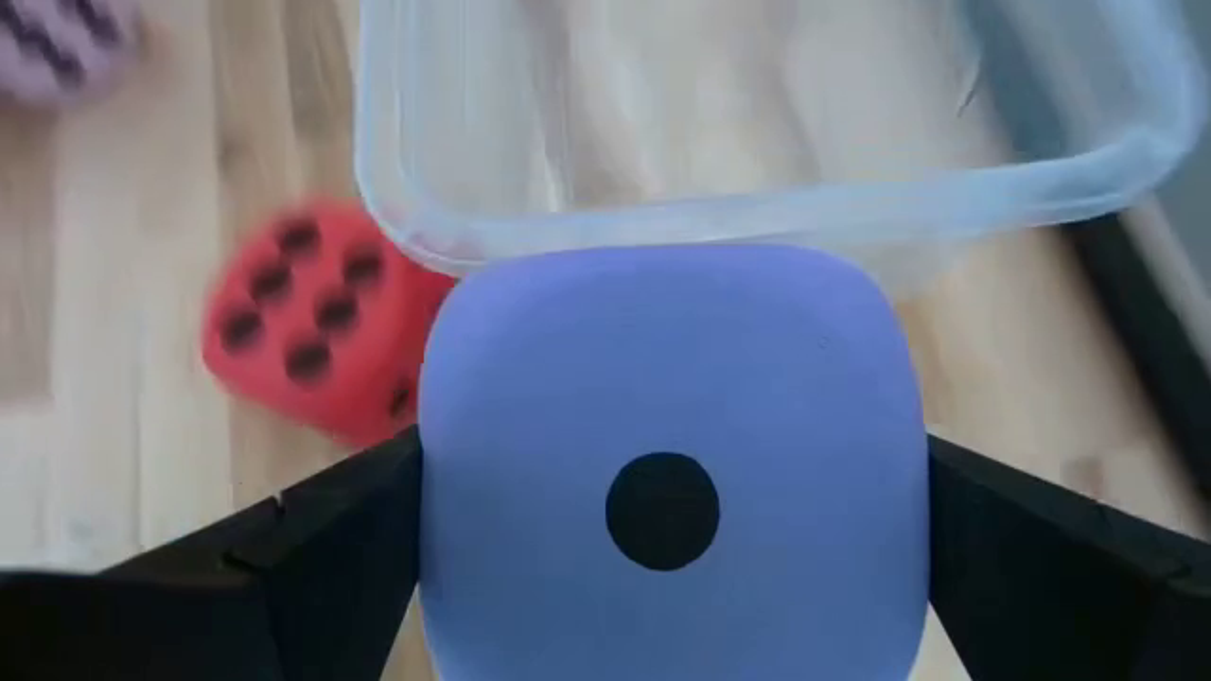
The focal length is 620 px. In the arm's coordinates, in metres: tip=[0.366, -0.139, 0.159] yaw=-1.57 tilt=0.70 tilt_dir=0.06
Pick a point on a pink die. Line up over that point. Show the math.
Pink die: at (69, 38)
Spot straight below the gripper: (667, 447)
Offset right in the image: about -0.306 m
Offset up in the image: about 0.241 m
Image right, in the arm's axes = (cos(yaw), sin(yaw)) = (cos(-1.57), sin(-1.57)) = (0.001, -1.000)
Image up, in the arm's axes = (-sin(yaw), cos(yaw)) = (1.000, 0.001)
Move = offset right * image right + offset up * image up = -0.306 * (0.001, -1.000) + 0.241 * (1.000, 0.001) = (0.241, 0.306) m
New position = tip + move = (0.366, -0.139) + (0.241, 0.306) = (0.607, 0.167) m
Distance to move = sqrt(0.241^2 + 0.306^2) = 0.390 m
Lined up before the move (within 0.02 m)? 0.390 >= 0.02, so no
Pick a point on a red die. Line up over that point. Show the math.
Red die: at (322, 311)
Spot straight below the gripper: (667, 447)
Offset right in the image: about -0.116 m
Offset up in the image: about 0.063 m
Image right, in the arm's axes = (cos(yaw), sin(yaw)) = (cos(-1.57), sin(-1.57)) = (0.001, -1.000)
Image up, in the arm's axes = (-sin(yaw), cos(yaw)) = (1.000, 0.001)
Move = offset right * image right + offset up * image up = -0.116 * (0.001, -1.000) + 0.063 * (1.000, 0.001) = (0.063, 0.116) m
New position = tip + move = (0.366, -0.139) + (0.063, 0.116) = (0.429, -0.023) m
Distance to move = sqrt(0.063^2 + 0.116^2) = 0.132 m
Lined up before the move (within 0.02 m)? 0.132 >= 0.02, so no
